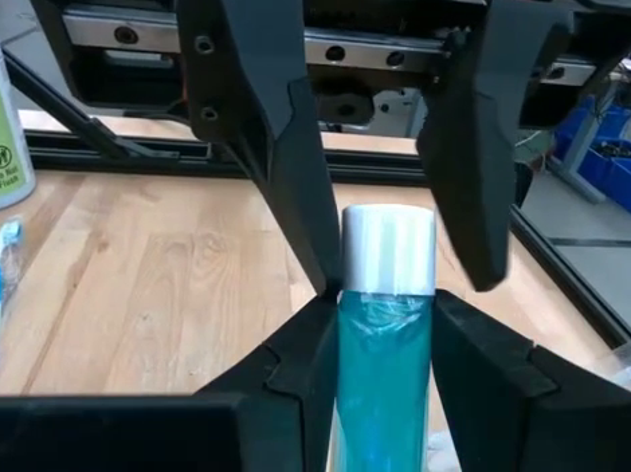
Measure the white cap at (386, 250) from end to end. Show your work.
Real span ≈ 2.1 cm
Opposite edges: (343, 250), (435, 250)
Apparent span = 435 - 343 = 92 px
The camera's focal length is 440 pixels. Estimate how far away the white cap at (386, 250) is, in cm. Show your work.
Depth = focal length · real span / apparent span = 440 · 2.1 / 92 = 10.0 cm
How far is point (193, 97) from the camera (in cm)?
12.5
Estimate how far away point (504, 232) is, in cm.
10.8
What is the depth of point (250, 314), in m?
0.38
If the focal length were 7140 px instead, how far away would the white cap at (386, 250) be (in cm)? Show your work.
Depth = focal length · real span / apparent span = 7140 · 2.1 / 92 = 163.0 cm
